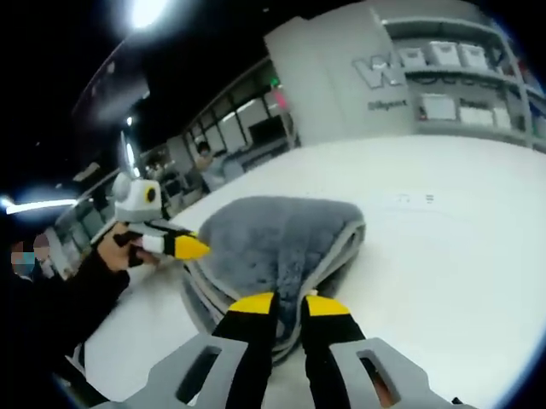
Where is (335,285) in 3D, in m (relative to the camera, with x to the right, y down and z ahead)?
(0.048, 0.069, 0.158)

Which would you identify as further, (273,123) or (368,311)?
(273,123)

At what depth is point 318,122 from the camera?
235.6 cm

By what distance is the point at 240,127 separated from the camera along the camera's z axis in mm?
4041

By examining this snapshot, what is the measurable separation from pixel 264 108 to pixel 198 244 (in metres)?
3.95

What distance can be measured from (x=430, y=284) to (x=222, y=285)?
18.2cm

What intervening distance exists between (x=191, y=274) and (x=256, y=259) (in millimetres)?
90

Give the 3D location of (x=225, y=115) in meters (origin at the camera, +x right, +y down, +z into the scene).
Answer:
(-1.573, -2.585, 4.064)

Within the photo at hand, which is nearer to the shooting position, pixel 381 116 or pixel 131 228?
pixel 131 228

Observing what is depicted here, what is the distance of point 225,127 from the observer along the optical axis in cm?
430.3

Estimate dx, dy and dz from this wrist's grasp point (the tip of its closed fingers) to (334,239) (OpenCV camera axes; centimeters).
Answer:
(2.5, -3.7, 0.1)

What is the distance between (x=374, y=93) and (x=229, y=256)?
8.508ft

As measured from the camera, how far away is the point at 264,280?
12.3 cm

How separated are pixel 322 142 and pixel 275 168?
2077 mm

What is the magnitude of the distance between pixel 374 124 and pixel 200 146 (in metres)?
2.77

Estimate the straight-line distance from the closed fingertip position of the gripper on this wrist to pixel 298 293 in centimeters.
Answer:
2.3

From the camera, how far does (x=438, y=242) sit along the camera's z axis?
14.4cm

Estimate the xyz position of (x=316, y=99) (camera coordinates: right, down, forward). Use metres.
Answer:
(0.446, -1.623, 2.167)

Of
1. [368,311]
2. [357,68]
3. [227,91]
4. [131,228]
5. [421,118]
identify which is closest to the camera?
[368,311]

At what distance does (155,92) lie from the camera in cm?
247.0

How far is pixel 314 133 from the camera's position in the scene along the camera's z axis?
247.2 centimetres

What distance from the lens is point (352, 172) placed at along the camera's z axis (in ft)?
1.34

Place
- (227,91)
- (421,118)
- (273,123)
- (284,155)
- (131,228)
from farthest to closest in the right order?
(227,91), (273,123), (421,118), (284,155), (131,228)

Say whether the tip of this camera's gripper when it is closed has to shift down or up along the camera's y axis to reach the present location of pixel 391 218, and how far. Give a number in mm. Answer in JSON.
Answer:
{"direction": "up", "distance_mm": 49}

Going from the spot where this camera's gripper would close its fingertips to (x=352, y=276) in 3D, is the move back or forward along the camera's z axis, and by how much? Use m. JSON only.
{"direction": "forward", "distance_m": 0.032}

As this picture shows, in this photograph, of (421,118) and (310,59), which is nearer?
(421,118)

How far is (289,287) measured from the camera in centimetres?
10.9
